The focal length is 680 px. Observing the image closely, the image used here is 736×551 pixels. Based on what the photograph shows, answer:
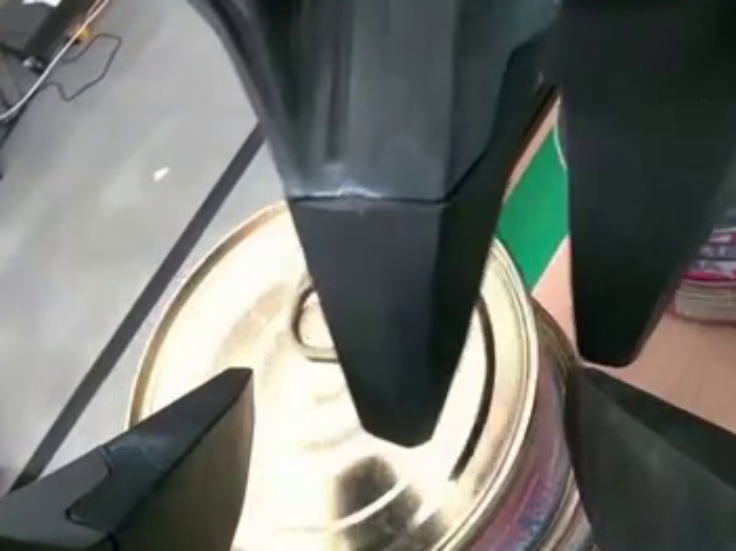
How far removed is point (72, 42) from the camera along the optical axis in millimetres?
2627

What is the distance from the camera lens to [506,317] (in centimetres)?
12.0

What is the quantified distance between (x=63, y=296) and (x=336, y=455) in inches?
79.35

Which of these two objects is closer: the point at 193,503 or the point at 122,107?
the point at 193,503

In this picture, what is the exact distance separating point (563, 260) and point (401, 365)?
196mm

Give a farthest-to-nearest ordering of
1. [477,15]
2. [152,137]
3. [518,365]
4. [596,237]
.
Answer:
[152,137], [596,237], [518,365], [477,15]

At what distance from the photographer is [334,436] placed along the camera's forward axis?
0.121 m

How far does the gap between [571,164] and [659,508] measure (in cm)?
8.1

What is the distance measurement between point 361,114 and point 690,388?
17.9 cm

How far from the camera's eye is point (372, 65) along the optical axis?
0.073 m

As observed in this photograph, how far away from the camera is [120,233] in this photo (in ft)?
6.381

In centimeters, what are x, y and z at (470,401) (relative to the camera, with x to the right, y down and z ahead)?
(1.7, 2.1, 11.5)

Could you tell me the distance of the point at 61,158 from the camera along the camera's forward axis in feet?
7.515

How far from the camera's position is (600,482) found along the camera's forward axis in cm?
9.3

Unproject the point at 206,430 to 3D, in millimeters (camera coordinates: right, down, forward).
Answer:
(-20, 19, 82)

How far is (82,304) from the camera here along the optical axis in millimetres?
1878

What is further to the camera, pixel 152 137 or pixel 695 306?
pixel 152 137

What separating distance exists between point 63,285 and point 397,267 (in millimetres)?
2078

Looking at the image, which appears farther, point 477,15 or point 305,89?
point 305,89

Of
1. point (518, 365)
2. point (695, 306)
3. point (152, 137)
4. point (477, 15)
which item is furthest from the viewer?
point (152, 137)

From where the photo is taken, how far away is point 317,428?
123 mm

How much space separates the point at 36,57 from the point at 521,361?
298.2 cm

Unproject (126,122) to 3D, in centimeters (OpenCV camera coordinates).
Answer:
(-79.0, -50.0, 220.0)
